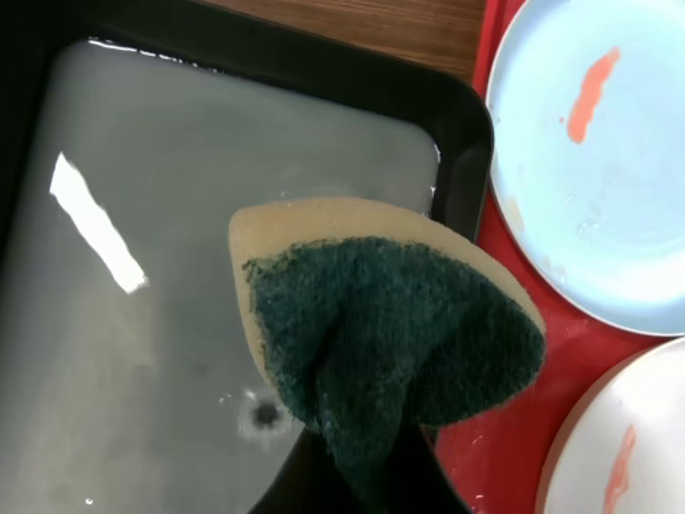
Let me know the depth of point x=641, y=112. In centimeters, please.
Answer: 22.8 cm
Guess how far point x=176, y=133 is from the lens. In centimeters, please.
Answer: 20.0 cm
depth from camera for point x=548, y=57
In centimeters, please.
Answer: 22.0 cm
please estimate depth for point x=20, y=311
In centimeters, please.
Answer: 19.1 cm
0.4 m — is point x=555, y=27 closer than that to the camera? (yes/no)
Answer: yes
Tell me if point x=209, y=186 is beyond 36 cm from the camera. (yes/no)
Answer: no
